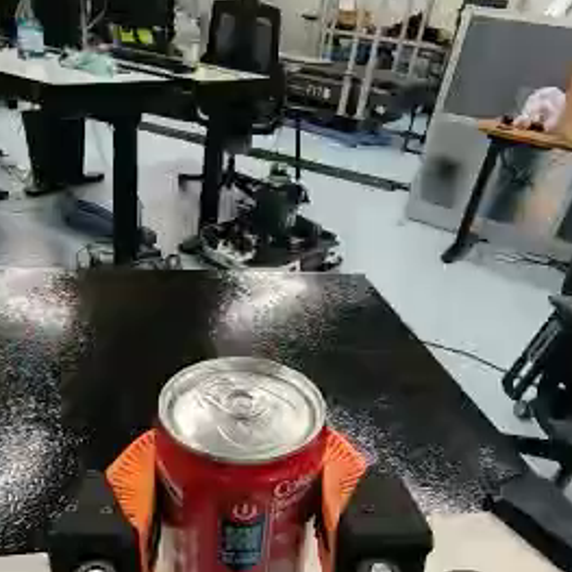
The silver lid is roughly five centimetres across.
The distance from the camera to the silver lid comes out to seventeen centimetres.
